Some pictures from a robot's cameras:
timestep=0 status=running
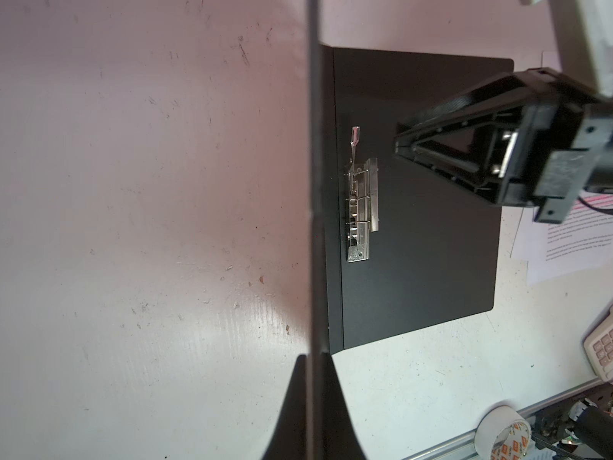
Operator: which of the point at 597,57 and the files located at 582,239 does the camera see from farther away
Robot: Farther: the files located at 582,239
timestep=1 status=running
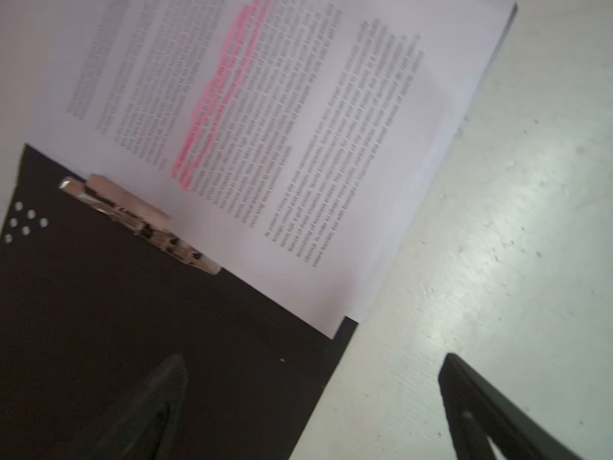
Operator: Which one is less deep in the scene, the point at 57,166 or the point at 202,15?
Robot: It's the point at 202,15.
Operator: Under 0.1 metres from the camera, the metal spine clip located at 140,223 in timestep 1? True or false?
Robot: false
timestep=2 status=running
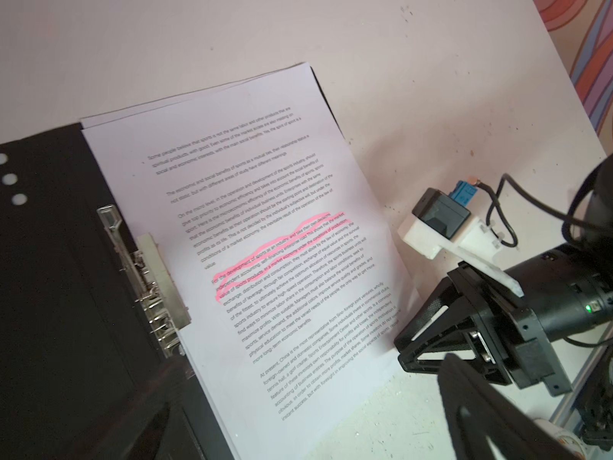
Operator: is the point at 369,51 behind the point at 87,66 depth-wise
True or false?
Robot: true
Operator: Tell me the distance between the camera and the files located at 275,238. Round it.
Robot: The depth is 0.24 metres.
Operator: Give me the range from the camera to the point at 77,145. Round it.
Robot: The camera is 0.20 metres from the point at 77,145.
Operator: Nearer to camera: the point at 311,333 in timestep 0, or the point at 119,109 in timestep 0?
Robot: The point at 119,109 in timestep 0 is nearer.
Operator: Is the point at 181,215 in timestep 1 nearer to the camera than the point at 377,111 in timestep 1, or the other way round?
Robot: The point at 377,111 in timestep 1 is closest.
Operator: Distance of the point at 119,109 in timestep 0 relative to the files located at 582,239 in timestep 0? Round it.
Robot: 0.63 metres
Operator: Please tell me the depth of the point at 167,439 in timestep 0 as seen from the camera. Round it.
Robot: It's 0.27 metres away.
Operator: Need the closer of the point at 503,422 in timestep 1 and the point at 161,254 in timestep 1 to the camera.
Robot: The point at 503,422 in timestep 1, by the look of it.
